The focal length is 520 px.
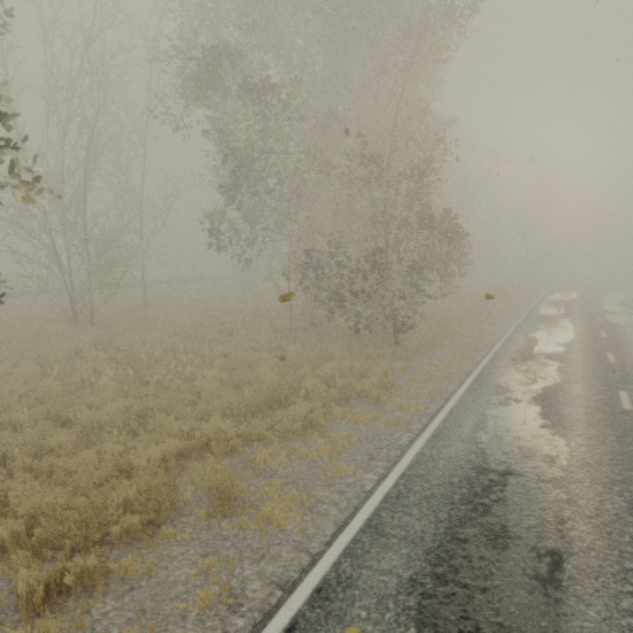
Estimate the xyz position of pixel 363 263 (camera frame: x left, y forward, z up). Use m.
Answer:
(-1.59, 16.85, 1.73)

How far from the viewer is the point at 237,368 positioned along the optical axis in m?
14.8

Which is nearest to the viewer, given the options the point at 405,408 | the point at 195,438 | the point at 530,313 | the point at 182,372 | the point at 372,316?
the point at 195,438

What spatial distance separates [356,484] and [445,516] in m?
1.74

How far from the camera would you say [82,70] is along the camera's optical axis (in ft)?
66.6

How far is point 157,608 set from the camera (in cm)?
533

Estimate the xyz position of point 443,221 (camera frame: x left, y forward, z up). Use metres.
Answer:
(-4.55, 17.92, 3.34)

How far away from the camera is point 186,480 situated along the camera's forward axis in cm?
804

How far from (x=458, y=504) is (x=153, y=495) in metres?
4.00

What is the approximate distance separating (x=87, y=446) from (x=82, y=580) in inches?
178

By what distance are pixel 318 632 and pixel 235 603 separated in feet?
3.59

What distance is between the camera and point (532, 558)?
5.41 m

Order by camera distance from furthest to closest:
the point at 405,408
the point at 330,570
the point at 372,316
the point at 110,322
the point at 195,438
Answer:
the point at 110,322 > the point at 372,316 > the point at 405,408 > the point at 195,438 > the point at 330,570

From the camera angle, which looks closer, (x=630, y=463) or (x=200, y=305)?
(x=630, y=463)

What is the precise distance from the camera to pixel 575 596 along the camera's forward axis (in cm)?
476

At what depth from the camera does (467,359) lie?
1583 centimetres

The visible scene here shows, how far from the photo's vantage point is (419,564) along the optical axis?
5.47 meters

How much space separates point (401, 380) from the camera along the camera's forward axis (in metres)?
14.0

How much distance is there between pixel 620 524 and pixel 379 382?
7673 millimetres

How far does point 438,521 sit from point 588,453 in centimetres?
347

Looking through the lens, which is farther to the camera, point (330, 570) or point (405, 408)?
point (405, 408)

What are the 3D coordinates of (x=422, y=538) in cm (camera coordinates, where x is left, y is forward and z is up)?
(-127, 597, -263)

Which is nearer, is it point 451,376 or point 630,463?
point 630,463
